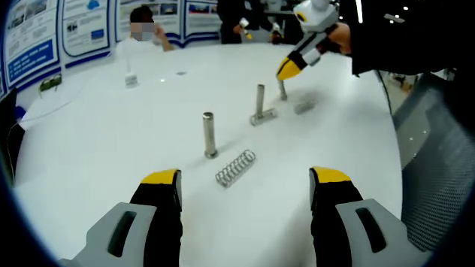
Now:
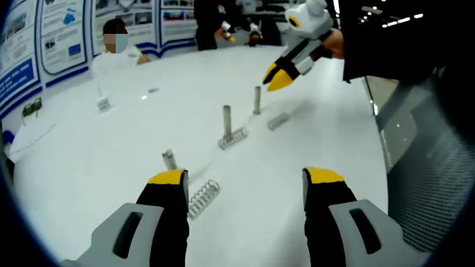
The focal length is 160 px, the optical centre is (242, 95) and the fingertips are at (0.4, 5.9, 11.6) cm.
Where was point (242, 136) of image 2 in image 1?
[271, 116]
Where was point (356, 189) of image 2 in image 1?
[367, 185]
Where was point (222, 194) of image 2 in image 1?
[255, 165]
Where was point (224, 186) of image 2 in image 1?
[257, 158]
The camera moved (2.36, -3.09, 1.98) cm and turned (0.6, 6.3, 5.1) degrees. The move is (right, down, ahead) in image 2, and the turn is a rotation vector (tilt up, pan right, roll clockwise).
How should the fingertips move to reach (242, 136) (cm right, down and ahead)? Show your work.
In image 1: (271, 116)
Lens distortion: small
Corrected for the turn = (271, 116) rotated by (-0.6, -6.3, -5.1) degrees = (255, 116)
Parallax in y = 116 - 136 = -20 px
Pixels from centre = 116 - 95 = 21 px
Depth = (focal length * move down - pixels from centre * move ahead) / parallax = (160 * (-3.09) - 21 * 1.98) / (-20) = (-494.4 - 41.58) / (-20) = -535.98 / (-20) = 26.8 cm
Right of the camera ≈ -0.1 cm
Down from the camera ≈ 7.0 cm
Offset = (right, down, depth) - fingertips = (-0.1, 7.0, 26.8) - (0.4, 5.9, 11.6) = (-0.5, 1.1, 15.2) cm
Between the fingers? no
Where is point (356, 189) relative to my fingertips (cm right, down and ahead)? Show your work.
In image 1: (367, 185)
Lens distortion: too large to triangulate
Estimated depth ≈ 14.0 cm
Right of the camera ≈ 14.7 cm
Down from the camera ≈ 12.2 cm
Offset = (right, down, depth) - fingertips = (14.7, 12.2, 14.0) - (0.4, 5.9, 11.6) = (14.3, 6.3, 2.4) cm
Between the fingers? no
